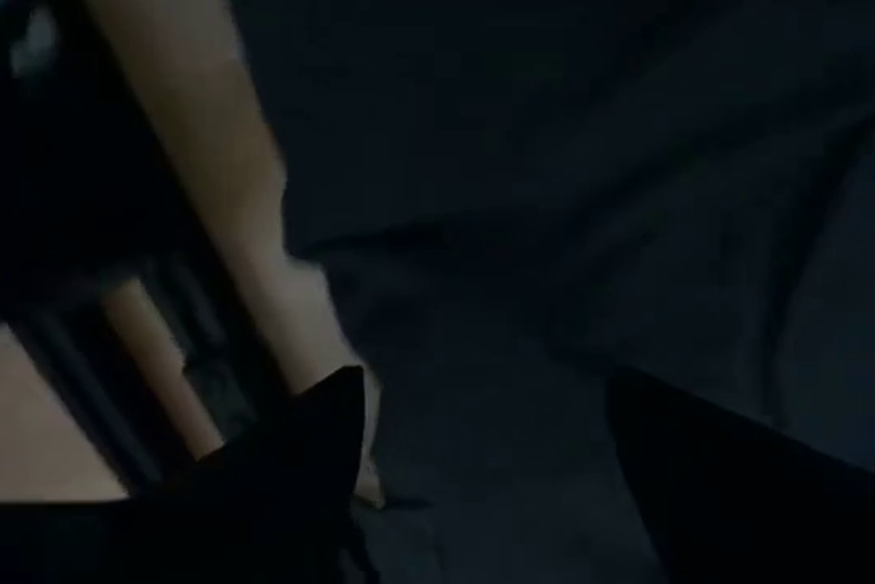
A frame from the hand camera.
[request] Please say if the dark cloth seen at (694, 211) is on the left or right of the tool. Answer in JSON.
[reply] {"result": "right"}
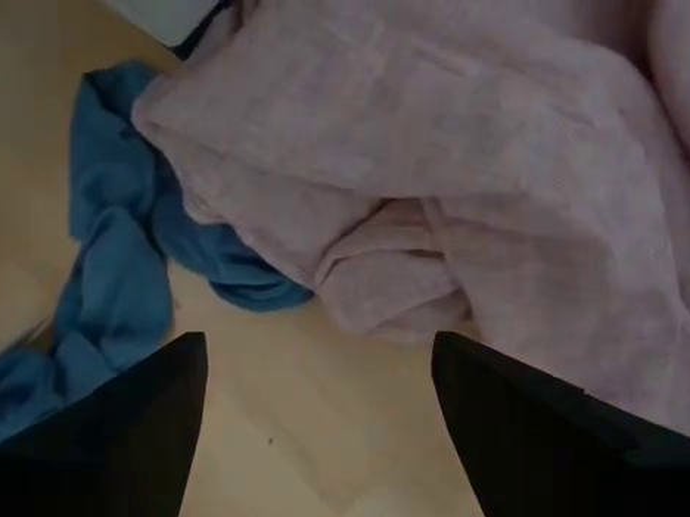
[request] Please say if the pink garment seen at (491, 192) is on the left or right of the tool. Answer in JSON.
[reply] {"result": "right"}
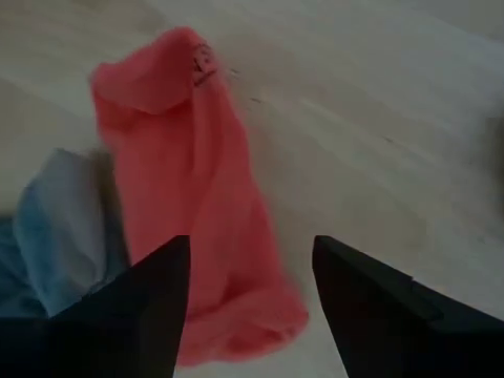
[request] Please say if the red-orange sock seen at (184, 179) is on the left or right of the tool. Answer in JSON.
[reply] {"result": "left"}
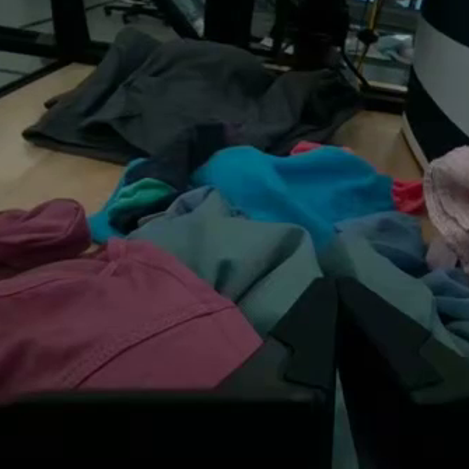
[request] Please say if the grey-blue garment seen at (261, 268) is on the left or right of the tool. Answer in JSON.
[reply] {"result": "left"}
